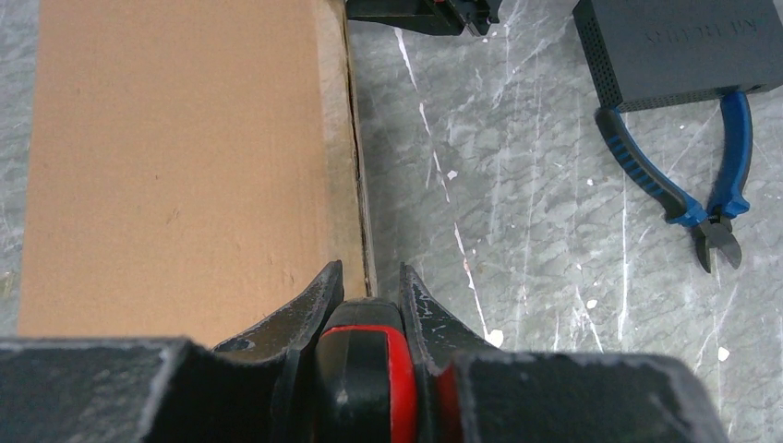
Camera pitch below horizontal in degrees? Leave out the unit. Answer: 78
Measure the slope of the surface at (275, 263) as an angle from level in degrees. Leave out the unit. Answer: 3
